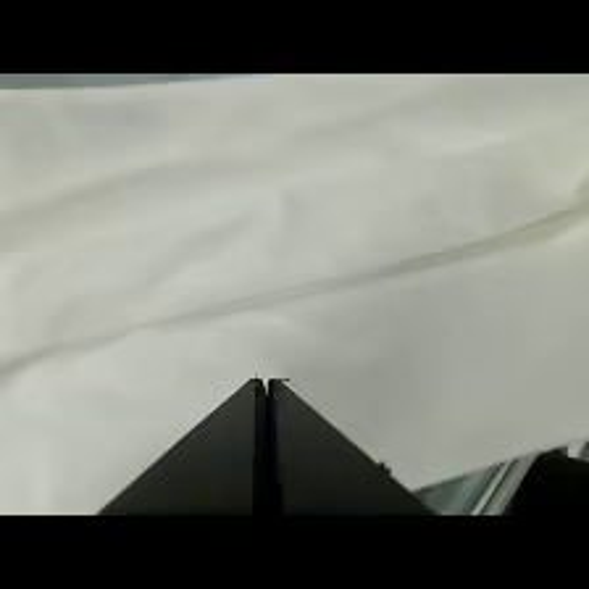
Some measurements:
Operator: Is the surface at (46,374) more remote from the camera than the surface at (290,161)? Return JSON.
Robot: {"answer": false}
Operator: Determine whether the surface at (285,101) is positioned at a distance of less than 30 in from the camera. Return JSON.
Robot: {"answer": true}
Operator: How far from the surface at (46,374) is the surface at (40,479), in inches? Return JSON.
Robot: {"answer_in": 1.5}
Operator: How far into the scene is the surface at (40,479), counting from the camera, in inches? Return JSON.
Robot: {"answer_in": 9.1}
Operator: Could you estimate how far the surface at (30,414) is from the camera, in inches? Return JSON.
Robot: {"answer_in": 8.9}
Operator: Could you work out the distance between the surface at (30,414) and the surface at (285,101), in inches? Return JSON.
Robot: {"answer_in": 7.0}
